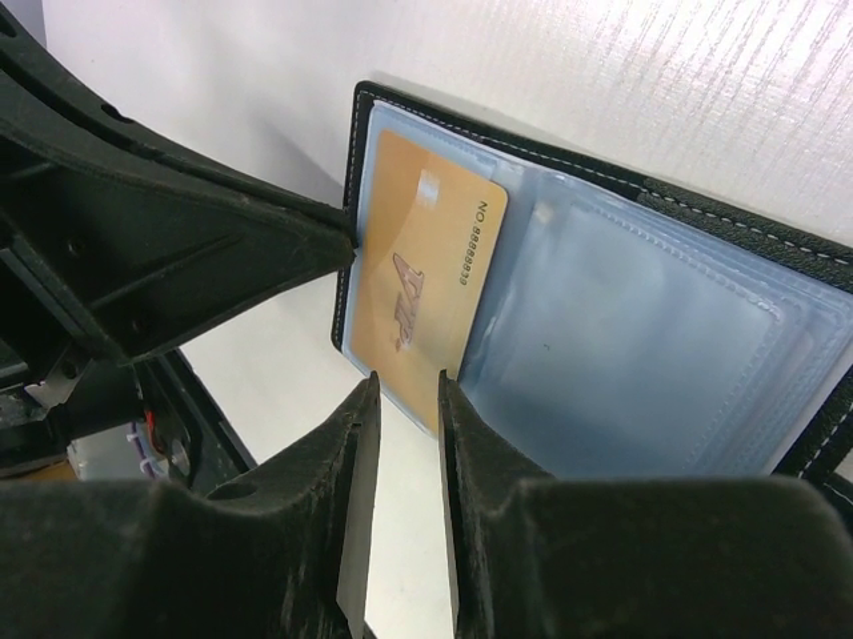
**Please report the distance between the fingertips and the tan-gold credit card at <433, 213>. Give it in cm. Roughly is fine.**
5 cm

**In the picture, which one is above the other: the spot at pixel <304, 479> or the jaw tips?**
the jaw tips

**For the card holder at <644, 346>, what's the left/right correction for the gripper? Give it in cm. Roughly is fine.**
5 cm right

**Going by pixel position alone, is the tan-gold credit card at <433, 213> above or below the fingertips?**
above

